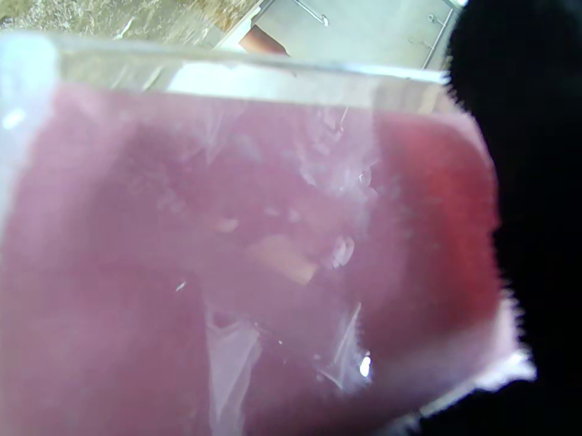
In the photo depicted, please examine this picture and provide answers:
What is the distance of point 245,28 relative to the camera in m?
0.632

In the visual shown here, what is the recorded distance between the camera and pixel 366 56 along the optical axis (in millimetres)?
807

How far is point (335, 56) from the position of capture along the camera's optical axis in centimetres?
78.7

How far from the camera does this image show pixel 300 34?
778 mm

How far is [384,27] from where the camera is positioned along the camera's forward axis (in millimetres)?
837

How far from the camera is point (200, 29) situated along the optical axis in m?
0.430

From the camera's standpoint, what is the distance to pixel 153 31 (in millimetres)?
325

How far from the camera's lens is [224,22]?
49.0 centimetres

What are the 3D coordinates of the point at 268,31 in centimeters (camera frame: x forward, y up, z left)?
(75.5, 42.9, 5.2)

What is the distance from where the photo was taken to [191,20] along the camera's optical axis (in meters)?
0.382

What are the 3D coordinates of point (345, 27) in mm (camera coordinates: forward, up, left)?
(812, 468, -135)

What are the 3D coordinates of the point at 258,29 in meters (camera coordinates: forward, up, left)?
(0.708, 0.405, 0.070)
